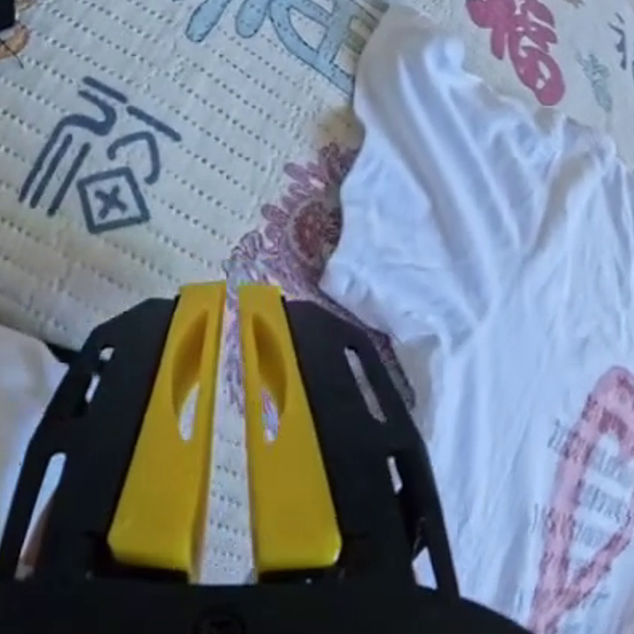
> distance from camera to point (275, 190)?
24.5 cm
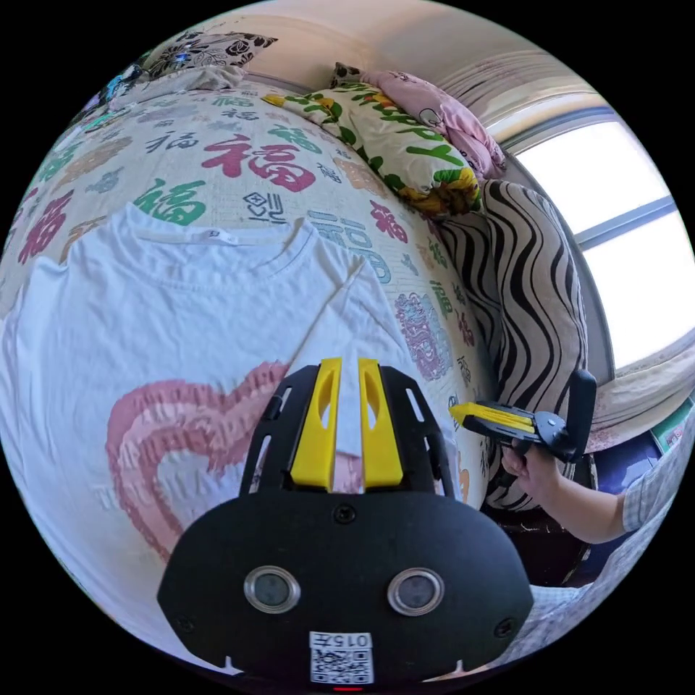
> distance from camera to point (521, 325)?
45.9 cm
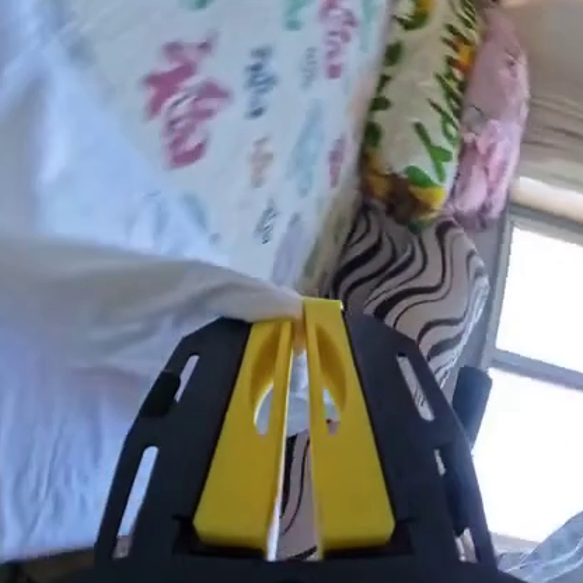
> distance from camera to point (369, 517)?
6.2 cm
